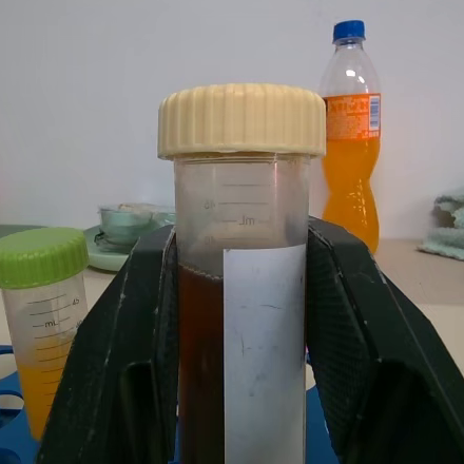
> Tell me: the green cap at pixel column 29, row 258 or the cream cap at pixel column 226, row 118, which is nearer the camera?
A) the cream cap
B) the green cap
A) the cream cap
